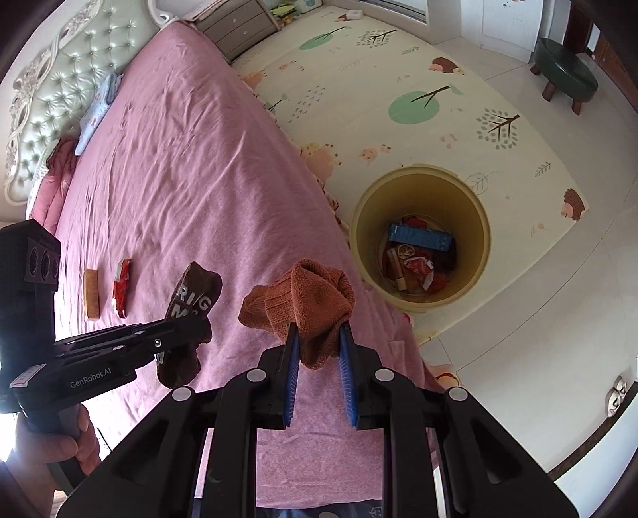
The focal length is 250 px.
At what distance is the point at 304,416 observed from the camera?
0.647 feet

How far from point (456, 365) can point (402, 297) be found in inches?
11.33

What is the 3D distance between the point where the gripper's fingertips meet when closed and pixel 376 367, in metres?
0.048

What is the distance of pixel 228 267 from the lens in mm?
257

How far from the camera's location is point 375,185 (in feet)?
1.537

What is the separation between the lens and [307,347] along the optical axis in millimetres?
115

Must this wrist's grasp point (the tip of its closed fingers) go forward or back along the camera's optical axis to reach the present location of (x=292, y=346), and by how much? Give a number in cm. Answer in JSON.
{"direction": "back", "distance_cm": 3.2}

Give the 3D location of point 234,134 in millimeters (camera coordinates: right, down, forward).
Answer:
(-119, -192, 301)

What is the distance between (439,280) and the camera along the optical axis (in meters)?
0.588

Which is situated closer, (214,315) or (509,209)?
(214,315)

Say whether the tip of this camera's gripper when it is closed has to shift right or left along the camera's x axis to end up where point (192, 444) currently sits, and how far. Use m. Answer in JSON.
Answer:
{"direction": "left", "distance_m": 0.039}

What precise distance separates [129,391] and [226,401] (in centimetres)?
48.3

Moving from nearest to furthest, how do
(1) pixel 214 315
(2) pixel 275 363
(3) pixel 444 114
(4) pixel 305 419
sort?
(2) pixel 275 363 → (4) pixel 305 419 → (1) pixel 214 315 → (3) pixel 444 114

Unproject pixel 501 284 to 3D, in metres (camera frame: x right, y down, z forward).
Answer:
(0.544, 0.049, 0.576)

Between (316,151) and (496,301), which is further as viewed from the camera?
(316,151)

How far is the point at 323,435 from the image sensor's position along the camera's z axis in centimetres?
18.7

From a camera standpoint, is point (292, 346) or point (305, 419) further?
point (305, 419)

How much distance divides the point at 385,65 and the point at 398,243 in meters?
0.819

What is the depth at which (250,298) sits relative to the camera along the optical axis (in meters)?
0.153

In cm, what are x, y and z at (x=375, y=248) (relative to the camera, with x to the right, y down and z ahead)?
(15.8, -5.4, 65.5)

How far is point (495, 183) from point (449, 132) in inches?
9.33

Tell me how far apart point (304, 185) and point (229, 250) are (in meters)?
0.164

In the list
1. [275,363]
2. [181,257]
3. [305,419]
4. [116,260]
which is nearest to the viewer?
[275,363]

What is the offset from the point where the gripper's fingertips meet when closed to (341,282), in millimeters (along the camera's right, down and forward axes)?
(12, -28, 7)

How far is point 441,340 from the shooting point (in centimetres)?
63.3

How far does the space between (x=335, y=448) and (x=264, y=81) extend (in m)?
1.399

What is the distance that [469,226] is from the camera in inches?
18.42
